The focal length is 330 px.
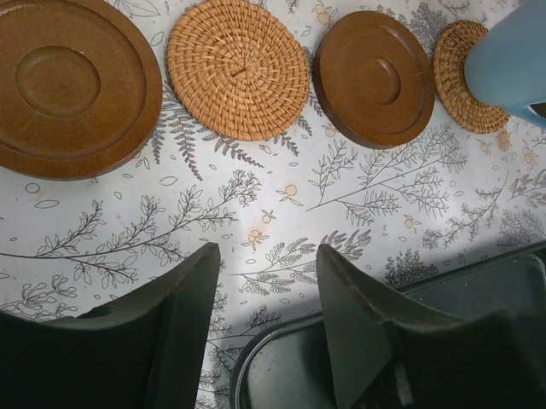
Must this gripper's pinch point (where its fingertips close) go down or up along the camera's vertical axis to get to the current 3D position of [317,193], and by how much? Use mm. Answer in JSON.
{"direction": "up", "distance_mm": 30}

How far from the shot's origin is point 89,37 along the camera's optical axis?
0.188 meters

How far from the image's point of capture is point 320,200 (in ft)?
0.796

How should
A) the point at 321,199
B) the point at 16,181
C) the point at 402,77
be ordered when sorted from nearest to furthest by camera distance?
the point at 16,181 < the point at 321,199 < the point at 402,77

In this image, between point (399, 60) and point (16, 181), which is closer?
point (16, 181)

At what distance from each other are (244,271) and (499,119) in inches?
11.05

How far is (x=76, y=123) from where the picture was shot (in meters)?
0.183

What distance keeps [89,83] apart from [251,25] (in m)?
0.112

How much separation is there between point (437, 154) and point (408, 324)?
0.859 feet

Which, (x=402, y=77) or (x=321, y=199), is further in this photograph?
(x=402, y=77)

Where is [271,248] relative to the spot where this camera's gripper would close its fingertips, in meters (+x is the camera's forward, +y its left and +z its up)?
(0.078, -0.001, -0.008)

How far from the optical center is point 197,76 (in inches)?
8.27

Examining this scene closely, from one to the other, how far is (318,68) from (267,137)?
67mm

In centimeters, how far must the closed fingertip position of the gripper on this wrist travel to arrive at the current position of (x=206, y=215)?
7.7

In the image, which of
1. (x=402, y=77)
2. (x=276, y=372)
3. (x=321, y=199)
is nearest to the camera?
(x=276, y=372)

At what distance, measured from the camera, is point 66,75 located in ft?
0.605

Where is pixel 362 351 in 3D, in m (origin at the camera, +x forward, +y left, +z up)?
(0.078, -0.020, -0.034)

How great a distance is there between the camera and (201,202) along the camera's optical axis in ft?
0.697

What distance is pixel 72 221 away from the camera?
0.609 ft

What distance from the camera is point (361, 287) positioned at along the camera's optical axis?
94mm

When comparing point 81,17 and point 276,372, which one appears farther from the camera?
point 276,372

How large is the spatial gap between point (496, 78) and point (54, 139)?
1.039 feet

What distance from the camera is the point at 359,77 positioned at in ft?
0.836

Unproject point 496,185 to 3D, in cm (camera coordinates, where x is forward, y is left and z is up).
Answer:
(31.1, -21.0, 2.3)

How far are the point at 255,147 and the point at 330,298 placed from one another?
0.137 meters

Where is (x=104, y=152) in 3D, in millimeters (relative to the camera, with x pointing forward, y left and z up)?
(185, 96, 32)

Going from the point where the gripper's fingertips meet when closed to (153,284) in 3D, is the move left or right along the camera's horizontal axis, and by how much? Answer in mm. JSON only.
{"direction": "left", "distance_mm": 32}
